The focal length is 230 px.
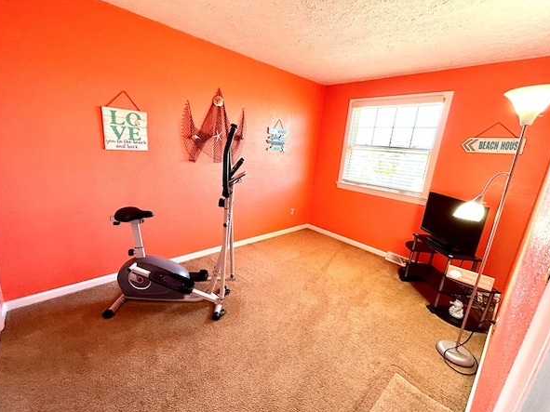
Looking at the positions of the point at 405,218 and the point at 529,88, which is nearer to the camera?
the point at 529,88

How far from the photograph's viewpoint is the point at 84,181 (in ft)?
6.48

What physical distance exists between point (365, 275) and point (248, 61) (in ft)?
9.59

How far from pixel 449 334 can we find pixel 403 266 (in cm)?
116

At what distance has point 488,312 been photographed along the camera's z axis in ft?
7.34

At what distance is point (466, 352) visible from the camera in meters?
1.77

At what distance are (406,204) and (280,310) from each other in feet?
7.19

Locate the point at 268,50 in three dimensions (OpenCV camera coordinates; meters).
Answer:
(-0.08, -1.70, 2.57)

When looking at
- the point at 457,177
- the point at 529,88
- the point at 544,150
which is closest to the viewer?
the point at 529,88

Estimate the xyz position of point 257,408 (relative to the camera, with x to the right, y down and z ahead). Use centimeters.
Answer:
(-10, 114, 130)

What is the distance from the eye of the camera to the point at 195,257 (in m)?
2.90

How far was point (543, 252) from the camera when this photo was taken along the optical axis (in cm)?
81

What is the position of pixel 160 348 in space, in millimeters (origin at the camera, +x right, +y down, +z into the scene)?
(-808, 1003, 1616)

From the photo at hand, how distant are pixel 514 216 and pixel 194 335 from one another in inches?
124

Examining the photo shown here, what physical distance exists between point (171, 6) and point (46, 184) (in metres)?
1.73

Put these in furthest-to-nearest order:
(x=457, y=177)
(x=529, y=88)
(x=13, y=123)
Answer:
(x=457, y=177)
(x=13, y=123)
(x=529, y=88)

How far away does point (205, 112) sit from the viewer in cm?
257

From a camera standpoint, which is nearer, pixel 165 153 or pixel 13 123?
pixel 13 123

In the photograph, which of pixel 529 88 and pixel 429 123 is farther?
pixel 429 123

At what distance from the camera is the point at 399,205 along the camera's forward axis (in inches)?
125

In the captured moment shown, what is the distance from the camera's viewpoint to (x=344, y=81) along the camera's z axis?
350cm

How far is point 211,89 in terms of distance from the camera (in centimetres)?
255

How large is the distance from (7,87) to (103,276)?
166cm
